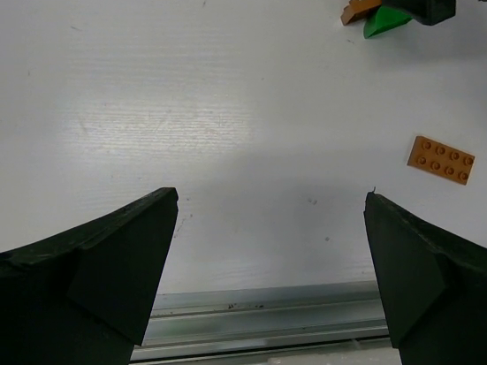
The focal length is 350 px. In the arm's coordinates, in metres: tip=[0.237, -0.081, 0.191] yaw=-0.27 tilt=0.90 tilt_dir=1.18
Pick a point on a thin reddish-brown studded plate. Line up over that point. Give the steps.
Thin reddish-brown studded plate: at (437, 158)
Going straight down, the gripper lands at: (248, 179)
Error right in the picture ~ 0.187 m
Error up in the picture ~ 0.022 m
Picture right, in the arm's axes = (cos(yaw), sin(yaw)) = (cos(-0.27), sin(-0.27)) = (0.964, -0.267)
Picture up, in the arm's axes = (-sin(yaw), cos(yaw)) = (0.267, 0.964)
Move = error right * picture right + error up * picture up = 0.187 * (0.964, -0.267) + 0.022 * (0.267, 0.964) = (0.186, -0.029) m
Target = tip + move = (0.237, -0.081) + (0.186, -0.029) = (0.423, -0.110) m
Distance to move = sqrt(0.186**2 + (-0.029)**2) = 0.188 m
Lined up before the move (within 0.02 m)? 0.188 >= 0.02, so no
